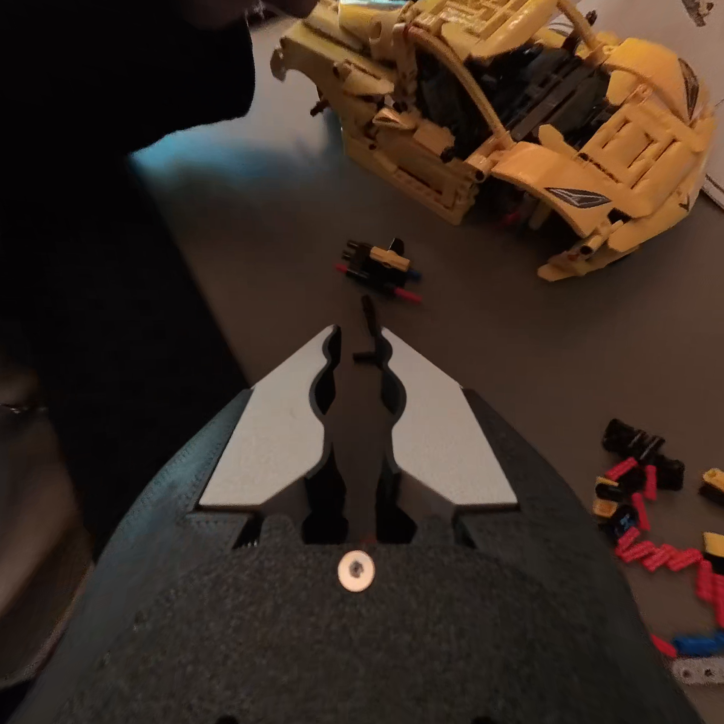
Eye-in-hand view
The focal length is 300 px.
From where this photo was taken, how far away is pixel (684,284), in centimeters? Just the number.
17.1
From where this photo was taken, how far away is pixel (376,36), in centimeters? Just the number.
17.2
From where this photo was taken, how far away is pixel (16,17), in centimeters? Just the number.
13.9
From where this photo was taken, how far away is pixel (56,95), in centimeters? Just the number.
16.1
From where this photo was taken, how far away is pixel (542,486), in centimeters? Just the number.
6.7
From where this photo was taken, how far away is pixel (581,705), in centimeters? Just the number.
3.7
